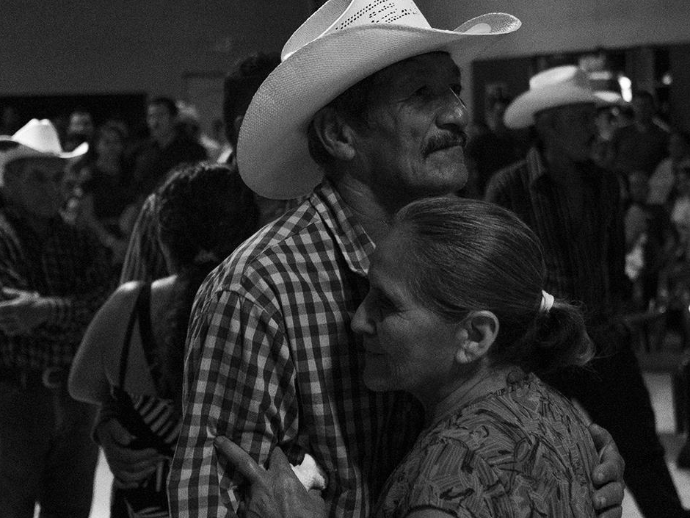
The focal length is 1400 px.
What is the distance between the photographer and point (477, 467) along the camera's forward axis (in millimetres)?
1471

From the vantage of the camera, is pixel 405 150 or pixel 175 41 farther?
pixel 175 41

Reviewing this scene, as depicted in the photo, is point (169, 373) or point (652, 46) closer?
point (169, 373)

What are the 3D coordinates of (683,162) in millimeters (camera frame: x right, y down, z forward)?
(2600, -745, 10736)

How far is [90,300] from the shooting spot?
4.33m

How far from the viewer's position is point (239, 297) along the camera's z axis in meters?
1.65

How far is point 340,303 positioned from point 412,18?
0.42 m

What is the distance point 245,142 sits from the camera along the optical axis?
1.83m

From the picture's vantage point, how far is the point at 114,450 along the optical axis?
9.39 ft

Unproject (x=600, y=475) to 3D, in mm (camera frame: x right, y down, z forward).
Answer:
(302, 255, 1644)

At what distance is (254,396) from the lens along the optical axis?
161cm

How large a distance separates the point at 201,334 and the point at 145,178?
7.70 meters

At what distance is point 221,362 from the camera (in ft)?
5.37

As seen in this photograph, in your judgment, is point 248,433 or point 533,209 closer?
point 248,433

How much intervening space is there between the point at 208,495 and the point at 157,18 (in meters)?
15.9

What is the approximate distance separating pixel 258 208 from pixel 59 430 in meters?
1.66

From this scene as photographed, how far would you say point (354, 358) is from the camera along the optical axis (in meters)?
1.70

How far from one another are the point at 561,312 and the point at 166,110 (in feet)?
25.9

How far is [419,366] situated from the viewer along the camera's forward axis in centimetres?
156

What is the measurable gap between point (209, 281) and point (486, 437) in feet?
1.49

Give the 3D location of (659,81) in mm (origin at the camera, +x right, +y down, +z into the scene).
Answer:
(2704, -1520, 12018)

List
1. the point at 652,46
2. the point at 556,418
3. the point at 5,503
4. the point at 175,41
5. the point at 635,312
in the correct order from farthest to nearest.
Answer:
the point at 175,41 > the point at 652,46 > the point at 635,312 > the point at 5,503 > the point at 556,418

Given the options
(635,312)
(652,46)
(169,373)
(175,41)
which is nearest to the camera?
(169,373)
